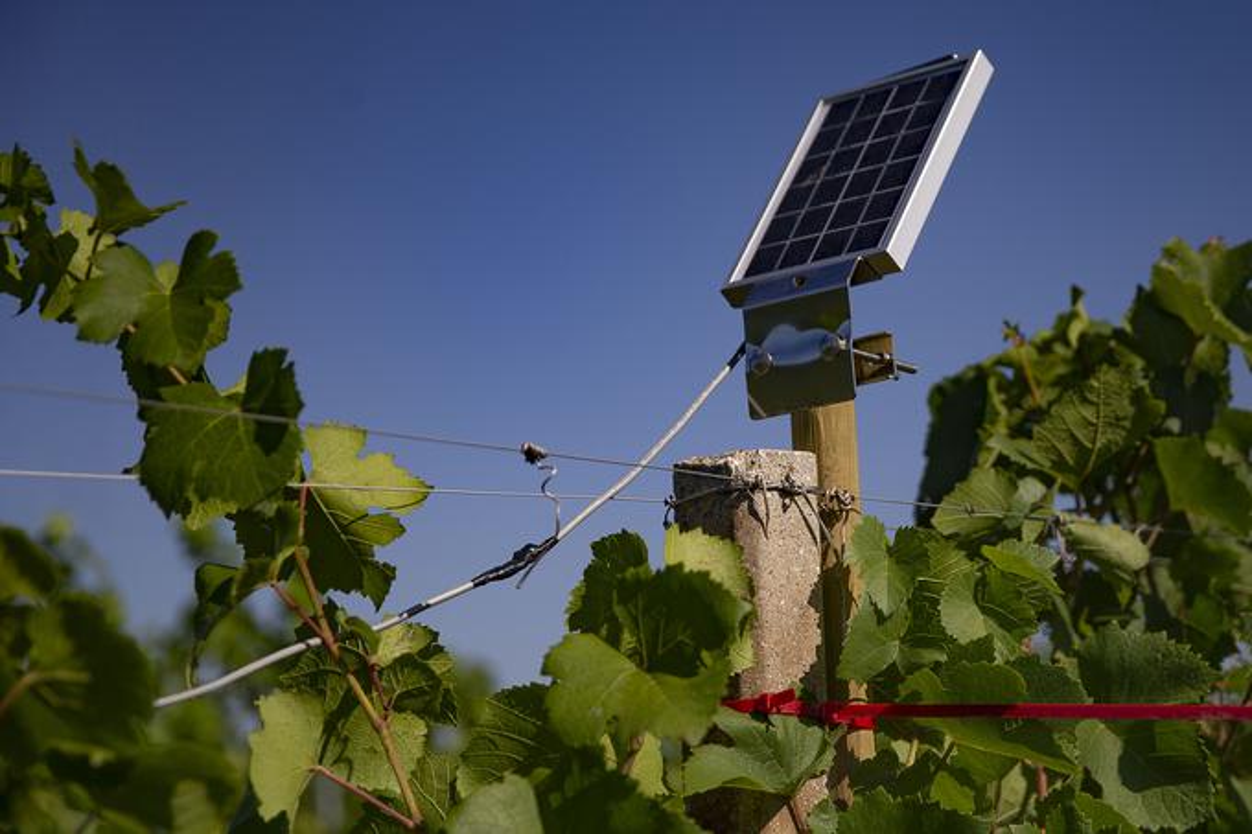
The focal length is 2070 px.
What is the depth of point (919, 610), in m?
1.713
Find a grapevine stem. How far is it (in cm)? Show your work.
Pixel: (348, 674)
Edge pixels: (301, 486), (415, 825)
Apparent span = sqrt((415 - 301)**2 + (825 - 486)**2) = 358 px
True span ~ 25.2 cm
Distance from the camera = focal length * true span / apparent span = 2070 * 25.2 / 358 = 145.7 cm
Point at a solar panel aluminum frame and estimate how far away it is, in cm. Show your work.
Pixel: (912, 188)
Edge pixels: (733, 306), (993, 70)
Apparent span = sqrt((993 - 733)**2 + (306 - 70)**2) = 351 px
True span ~ 29.9 cm
Distance from the camera = focal length * true span / apparent span = 2070 * 29.9 / 351 = 176.3 cm
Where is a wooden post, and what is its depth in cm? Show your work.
Pixel: (836, 579)
Edge pixels: (829, 405), (851, 799)
Apparent span = sqrt((851 - 829)**2 + (799 - 405)**2) = 395 px
True span ~ 33.1 cm
Distance from the camera = focal length * true span / apparent span = 2070 * 33.1 / 395 = 173.5 cm
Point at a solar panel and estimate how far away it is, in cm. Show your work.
Pixel: (864, 175)
Edge pixels: (737, 304), (982, 54)
Apparent span = sqrt((982 - 737)**2 + (304 - 54)**2) = 350 px
True span ~ 31.1 cm
Distance from the camera = focal length * true span / apparent span = 2070 * 31.1 / 350 = 183.9 cm
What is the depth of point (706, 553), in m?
1.520
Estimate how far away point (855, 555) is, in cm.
166.5
